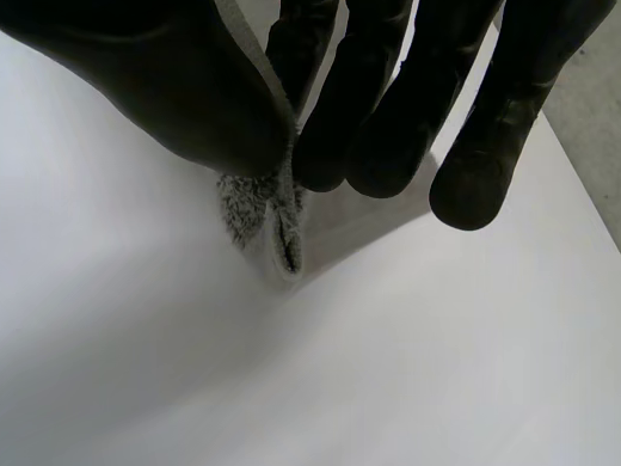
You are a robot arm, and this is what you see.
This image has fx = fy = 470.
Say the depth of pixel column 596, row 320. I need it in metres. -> 0.538 m
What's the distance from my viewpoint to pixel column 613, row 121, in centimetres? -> 60.2 cm
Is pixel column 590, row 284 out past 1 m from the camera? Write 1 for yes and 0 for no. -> 0
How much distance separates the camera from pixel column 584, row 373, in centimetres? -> 49.3 cm
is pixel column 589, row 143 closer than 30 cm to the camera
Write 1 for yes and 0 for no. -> 0
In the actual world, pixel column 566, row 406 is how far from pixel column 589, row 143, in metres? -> 0.360 m
